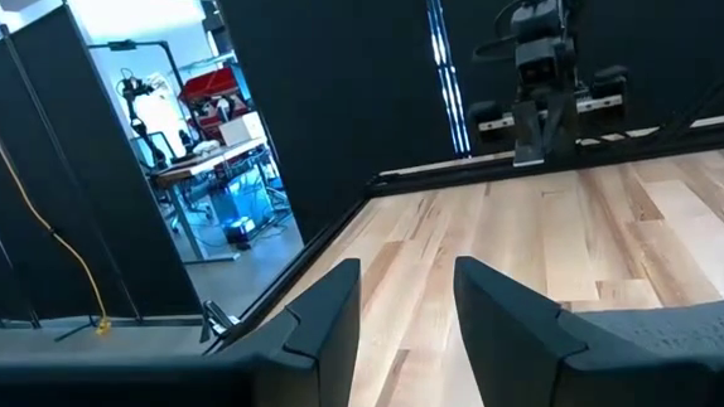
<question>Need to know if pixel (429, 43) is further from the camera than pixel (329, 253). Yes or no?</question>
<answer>Yes</answer>
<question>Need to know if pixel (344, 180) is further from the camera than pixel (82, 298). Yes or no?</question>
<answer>No</answer>
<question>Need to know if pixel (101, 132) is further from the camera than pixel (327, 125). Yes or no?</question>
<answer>Yes</answer>
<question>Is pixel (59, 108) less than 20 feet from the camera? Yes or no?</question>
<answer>Yes</answer>
